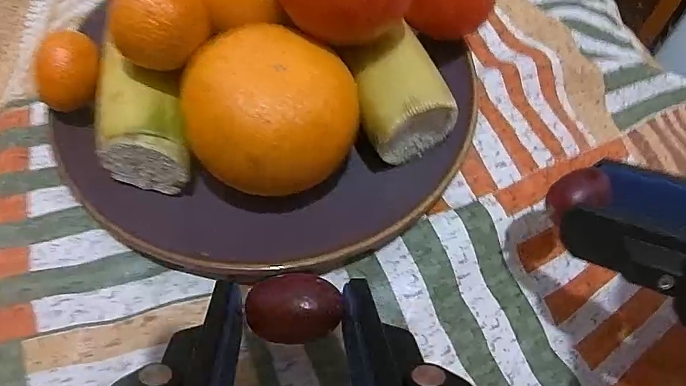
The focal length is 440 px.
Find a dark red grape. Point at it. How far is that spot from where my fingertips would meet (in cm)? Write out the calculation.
Where the fingertips would meet: pixel (293, 296), depth: about 13.1 cm
Dark red grape: pixel (293, 308), depth: about 11.1 cm
Ahead = object depth - fingertip depth = 11.1 - 13.1 = -2.0 cm
Right of the fingertips: about 0.0 cm
Down from the fingertips: about -0.2 cm
Straight-line distance = sqrt(ahead^2 + right^2 + down^2) = sqrt((-2.0)^2 + 0.0^2 + (-0.2)^2) = 2.0 cm
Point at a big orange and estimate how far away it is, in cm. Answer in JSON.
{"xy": [269, 109], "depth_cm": 13.3}
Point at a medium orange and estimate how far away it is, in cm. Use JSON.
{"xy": [159, 19], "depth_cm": 13.2}
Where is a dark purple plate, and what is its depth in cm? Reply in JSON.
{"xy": [279, 243], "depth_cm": 14.9}
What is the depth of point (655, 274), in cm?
8.5
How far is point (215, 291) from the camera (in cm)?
11.1
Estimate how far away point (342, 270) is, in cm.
15.3
